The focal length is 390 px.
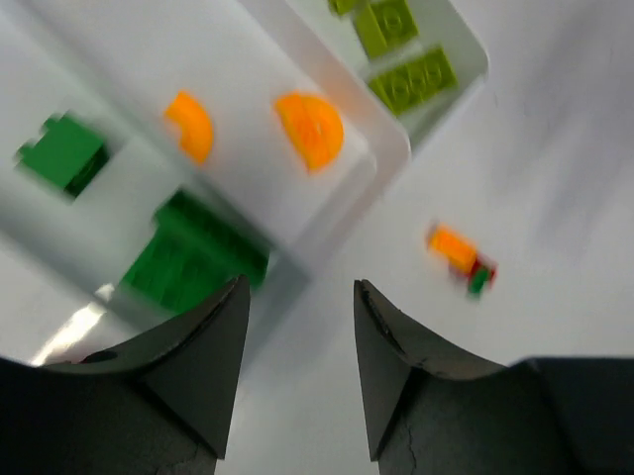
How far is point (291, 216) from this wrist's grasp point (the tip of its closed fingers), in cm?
9.2

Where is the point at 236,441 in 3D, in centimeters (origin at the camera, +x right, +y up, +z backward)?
(-4.5, -11.6, -22.0)

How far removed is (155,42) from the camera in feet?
0.682

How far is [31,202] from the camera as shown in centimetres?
18.3

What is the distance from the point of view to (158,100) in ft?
0.679

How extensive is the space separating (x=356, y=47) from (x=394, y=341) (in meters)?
0.231

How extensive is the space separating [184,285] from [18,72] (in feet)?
0.421

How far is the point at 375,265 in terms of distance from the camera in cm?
26.2

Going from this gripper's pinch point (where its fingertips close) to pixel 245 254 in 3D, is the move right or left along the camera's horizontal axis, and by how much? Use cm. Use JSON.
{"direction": "left", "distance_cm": 3.2}

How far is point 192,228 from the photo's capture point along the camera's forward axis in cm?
19.7

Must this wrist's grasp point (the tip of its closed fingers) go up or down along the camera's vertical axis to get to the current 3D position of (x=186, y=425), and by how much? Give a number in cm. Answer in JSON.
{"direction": "down", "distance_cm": 2.1}

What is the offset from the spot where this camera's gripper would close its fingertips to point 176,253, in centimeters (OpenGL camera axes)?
(-6.2, 1.1, -3.9)

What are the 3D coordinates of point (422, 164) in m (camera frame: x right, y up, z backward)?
(0.078, 0.055, -0.281)

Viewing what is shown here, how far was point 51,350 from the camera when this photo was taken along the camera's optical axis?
18.3cm

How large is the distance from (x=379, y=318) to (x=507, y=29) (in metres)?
0.332

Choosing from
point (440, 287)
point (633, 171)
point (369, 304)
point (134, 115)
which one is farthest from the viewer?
point (633, 171)

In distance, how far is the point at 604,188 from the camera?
0.367 meters

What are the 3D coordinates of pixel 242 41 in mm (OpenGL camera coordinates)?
(-43, 117, -227)

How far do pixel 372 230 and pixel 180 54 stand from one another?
156mm

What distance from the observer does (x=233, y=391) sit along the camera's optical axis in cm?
12.3

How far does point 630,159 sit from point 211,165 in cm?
41.4

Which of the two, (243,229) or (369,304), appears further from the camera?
(243,229)

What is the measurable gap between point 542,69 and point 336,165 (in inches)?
9.13

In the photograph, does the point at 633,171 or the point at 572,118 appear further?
the point at 633,171

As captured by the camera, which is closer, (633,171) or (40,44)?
(40,44)

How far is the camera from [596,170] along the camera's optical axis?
363mm

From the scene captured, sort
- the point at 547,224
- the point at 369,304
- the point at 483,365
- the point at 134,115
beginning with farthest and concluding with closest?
the point at 547,224
the point at 134,115
the point at 369,304
the point at 483,365
